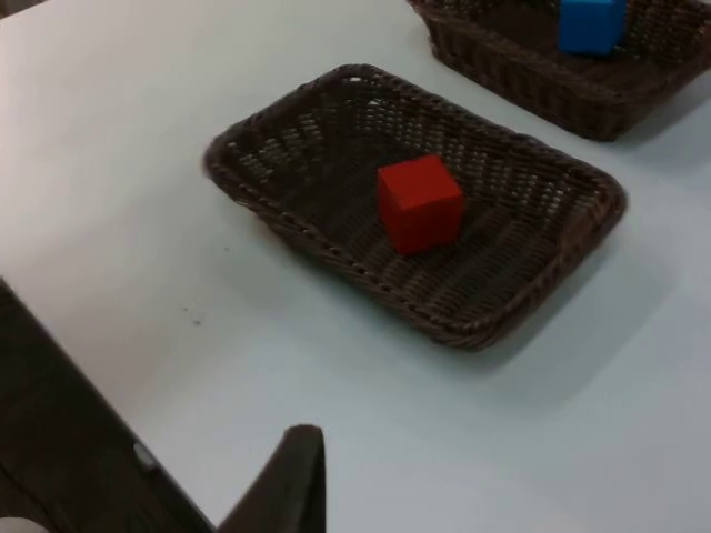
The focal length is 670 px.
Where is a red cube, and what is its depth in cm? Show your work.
Location: (419, 202)
Endpoints: (409, 160), (432, 247)
Apparent size = √((432 - 409)² + (247 - 160)²) = 90 px
Actual size ≈ 6.9 cm
Depth = focal length · actual size / apparent size = 670 · 6.9 / 90 = 51.4 cm
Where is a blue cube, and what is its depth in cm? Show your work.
Location: (590, 22)
Endpoints: (559, 28), (623, 28)
Apparent size = 623 - 559 = 64 px
Actual size ≈ 6.0 cm
Depth = focal length · actual size / apparent size = 670 · 6.0 / 64 = 62.8 cm
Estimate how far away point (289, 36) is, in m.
0.784
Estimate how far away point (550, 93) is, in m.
0.612
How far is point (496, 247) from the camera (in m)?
0.523
